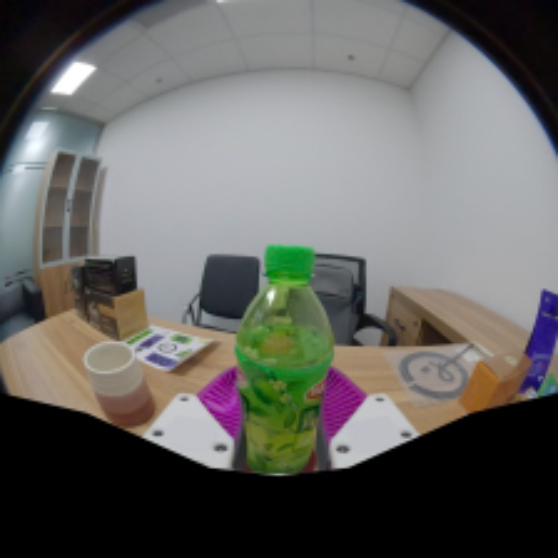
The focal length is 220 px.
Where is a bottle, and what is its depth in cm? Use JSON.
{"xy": [282, 349], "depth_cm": 9.0}
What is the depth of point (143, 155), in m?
1.506
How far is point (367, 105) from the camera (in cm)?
121.4
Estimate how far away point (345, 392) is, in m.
0.099
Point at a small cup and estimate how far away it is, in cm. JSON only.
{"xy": [115, 372], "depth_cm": 15.0}
